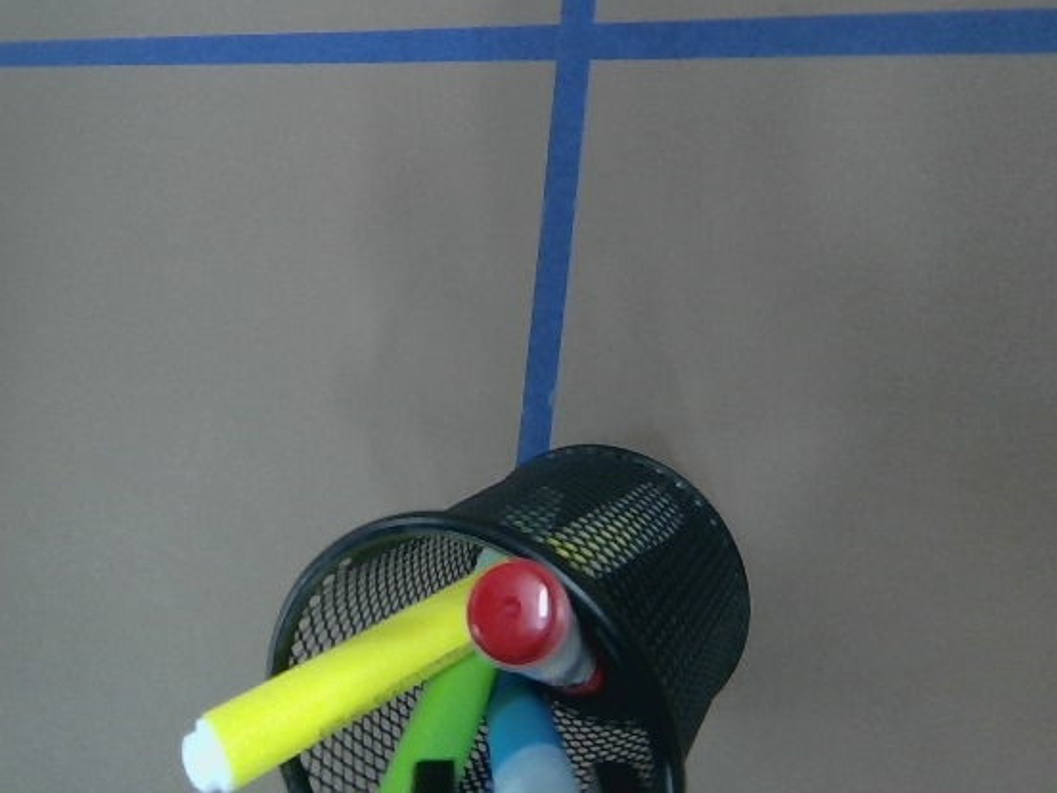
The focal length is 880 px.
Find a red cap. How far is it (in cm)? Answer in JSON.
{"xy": [517, 611], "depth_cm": 16.8}
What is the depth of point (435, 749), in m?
0.183
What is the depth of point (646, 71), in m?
0.242
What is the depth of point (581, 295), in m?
0.255
